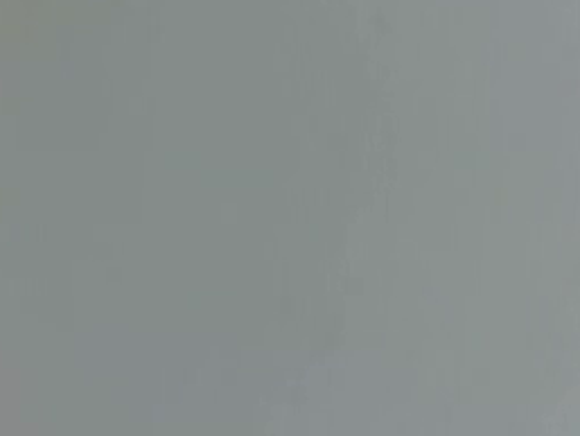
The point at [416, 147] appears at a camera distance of 0.40 meters.
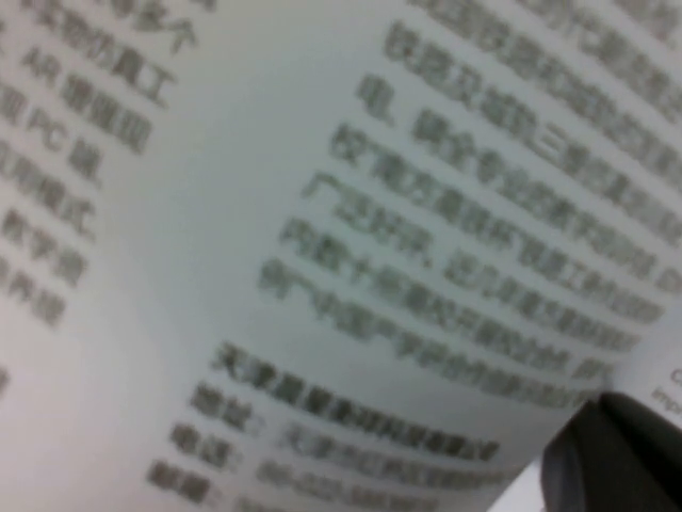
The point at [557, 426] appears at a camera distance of 0.10 meters.
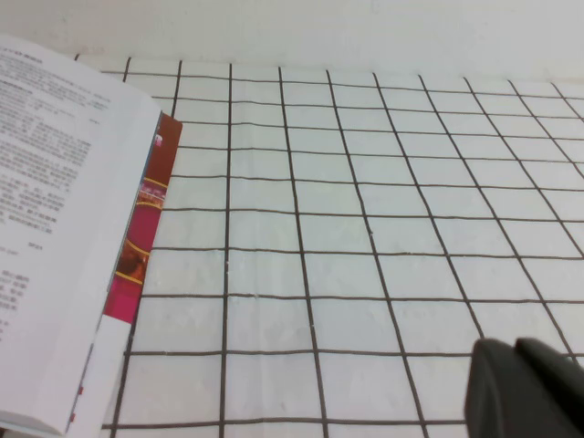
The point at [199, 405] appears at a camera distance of 0.27 meters.
